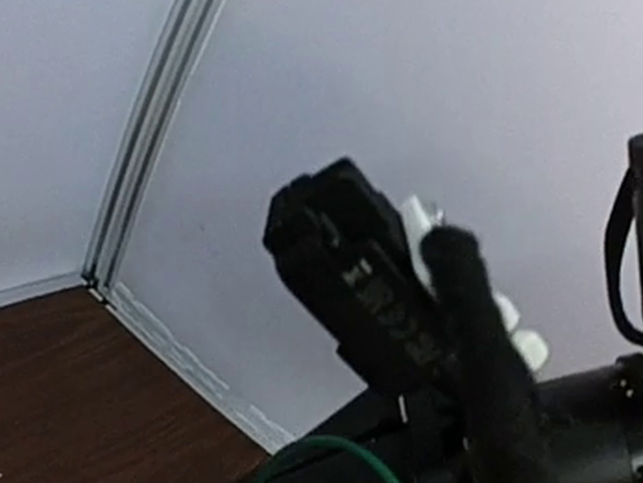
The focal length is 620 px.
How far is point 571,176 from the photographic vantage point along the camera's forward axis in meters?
0.45

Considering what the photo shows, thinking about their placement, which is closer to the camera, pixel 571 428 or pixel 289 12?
pixel 571 428

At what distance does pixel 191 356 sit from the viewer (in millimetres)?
660

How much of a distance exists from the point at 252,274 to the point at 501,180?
0.851 feet

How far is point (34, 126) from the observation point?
518 millimetres

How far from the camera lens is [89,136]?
58.3cm

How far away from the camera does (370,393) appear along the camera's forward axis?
183mm

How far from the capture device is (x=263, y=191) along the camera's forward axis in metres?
0.58

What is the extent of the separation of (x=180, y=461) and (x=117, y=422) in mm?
63

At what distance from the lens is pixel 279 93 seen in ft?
1.84

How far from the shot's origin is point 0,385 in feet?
1.55

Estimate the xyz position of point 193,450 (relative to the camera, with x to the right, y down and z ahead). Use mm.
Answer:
(-114, 179, 512)

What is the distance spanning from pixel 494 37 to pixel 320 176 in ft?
1.27

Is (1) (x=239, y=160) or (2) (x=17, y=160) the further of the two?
(1) (x=239, y=160)

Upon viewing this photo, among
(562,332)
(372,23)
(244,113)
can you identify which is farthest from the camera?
(244,113)

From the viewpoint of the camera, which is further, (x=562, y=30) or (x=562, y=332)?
(x=562, y=332)

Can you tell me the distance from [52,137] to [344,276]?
50.1cm

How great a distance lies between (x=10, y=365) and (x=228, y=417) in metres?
0.21

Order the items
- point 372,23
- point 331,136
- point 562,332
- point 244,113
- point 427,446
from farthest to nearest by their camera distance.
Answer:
1. point 244,113
2. point 331,136
3. point 372,23
4. point 562,332
5. point 427,446

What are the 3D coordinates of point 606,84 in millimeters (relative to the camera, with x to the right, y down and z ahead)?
(213, -119, 423)

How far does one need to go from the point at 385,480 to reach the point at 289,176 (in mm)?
437

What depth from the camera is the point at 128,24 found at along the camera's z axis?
54.5cm

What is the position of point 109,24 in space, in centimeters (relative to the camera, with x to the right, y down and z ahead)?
(-19.7, -19.4, 52.7)
